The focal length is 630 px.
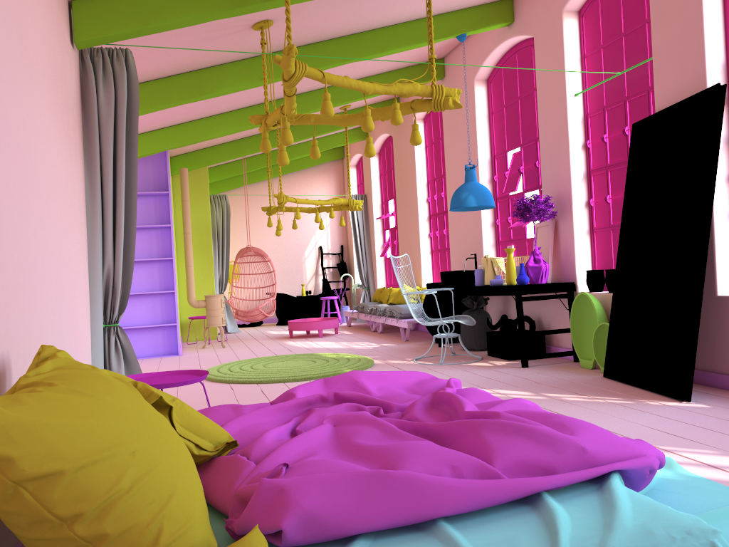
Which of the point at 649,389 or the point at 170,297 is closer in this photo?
the point at 649,389

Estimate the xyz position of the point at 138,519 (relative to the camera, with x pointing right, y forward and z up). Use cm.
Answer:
(-55, 155, -59)

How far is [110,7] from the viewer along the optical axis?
4241 mm

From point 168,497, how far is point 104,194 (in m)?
3.35

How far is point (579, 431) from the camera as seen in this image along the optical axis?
2.34 meters

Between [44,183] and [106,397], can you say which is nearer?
[106,397]

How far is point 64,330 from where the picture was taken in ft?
11.1

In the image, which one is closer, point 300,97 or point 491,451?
point 491,451

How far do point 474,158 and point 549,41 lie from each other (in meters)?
2.09

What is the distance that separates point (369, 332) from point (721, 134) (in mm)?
6949

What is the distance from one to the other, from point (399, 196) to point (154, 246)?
14.8ft

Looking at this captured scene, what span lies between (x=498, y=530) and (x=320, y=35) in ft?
18.8

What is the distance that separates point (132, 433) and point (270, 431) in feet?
2.83

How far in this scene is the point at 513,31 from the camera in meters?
7.36

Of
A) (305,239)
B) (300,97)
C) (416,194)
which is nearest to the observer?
(300,97)

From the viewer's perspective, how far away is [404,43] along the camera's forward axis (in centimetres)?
697

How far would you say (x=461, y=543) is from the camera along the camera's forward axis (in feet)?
5.89

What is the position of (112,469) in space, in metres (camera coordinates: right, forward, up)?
(-0.62, 1.56, -0.46)

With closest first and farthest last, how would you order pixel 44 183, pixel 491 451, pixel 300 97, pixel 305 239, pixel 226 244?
pixel 491 451, pixel 44 183, pixel 300 97, pixel 226 244, pixel 305 239

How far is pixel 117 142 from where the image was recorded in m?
4.52

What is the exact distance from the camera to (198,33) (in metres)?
5.43

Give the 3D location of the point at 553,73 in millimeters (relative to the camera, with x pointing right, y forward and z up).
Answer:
(1988, 6641, 2177)

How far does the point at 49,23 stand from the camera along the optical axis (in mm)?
3490
